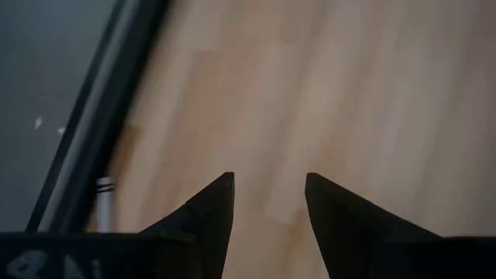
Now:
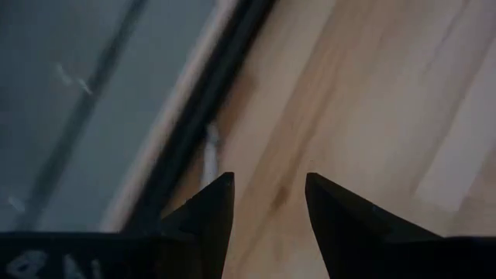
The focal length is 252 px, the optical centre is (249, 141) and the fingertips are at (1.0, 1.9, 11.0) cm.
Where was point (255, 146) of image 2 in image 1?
[139, 192]
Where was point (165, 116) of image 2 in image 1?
[63, 174]
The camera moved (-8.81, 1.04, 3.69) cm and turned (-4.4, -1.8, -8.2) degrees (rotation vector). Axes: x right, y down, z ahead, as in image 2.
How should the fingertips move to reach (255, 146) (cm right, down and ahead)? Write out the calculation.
Match in image 1: (139, 192)
Lens distortion: small
Without the rotation = (139, 192) rotated by (4.4, 1.8, 8.2) degrees = (145, 156)
Parallax in x = 145 - 255 = -110 px
Pixels from centre = 145 - 249 = -104 px
Depth = (focal length * move right - pixels from centre * move ahead) / parallax = (252 * (-8.81) - (-104) * 3.69) / (-110) = (-2220.12 - (-383.76)) / (-110) = -1836.36 / (-110) = 16.7 cm
Right of the camera = (x - centre x) * depth / focal length = (255 - 249) * 16.7 / 252 = 0.4 cm
Down from the camera = (y - centre y) * depth / focal length = (146 - 141) * 16.7 / 252 = 0.3 cm
From the fingertips = (right, down, depth) - fingertips = (0.4, 0.3, 16.7) - (1.0, 1.9, 11.0) = (-0.6, -1.6, 5.7) cm
Between the fingers? no
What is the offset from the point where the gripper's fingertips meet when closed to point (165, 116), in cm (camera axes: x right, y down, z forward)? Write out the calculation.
Match in image 1: (63, 174)
Lens distortion: small
Without the rotation = (63, 174) rotated by (4.4, 1.8, 8.2) degrees = (74, 128)
Parallax in x = 74 - 165 = -91 px
Pixels from centre = 74 - 249 = -175 px
Depth = (focal length * move right - pixels from centre * move ahead) / parallax = (252 * (-8.81) - (-175) * 3.69) / (-91) = (-2220.12 - (-645.75)) / (-91) = -1574.37 / (-91) = 17.3 cm
Right of the camera = (x - centre x) * depth / focal length = (165 - 249) * 17.3 / 252 = -5.8 cm
Down from the camera = (y - centre y) * depth / focal length = (116 - 141) * 17.3 / 252 = -1.7 cm
From the fingertips = (right, down, depth) - fingertips = (-5.8, -1.7, 17.3) - (1.0, 1.9, 11.0) = (-6.8, -3.6, 6.3) cm
Between the fingers? no
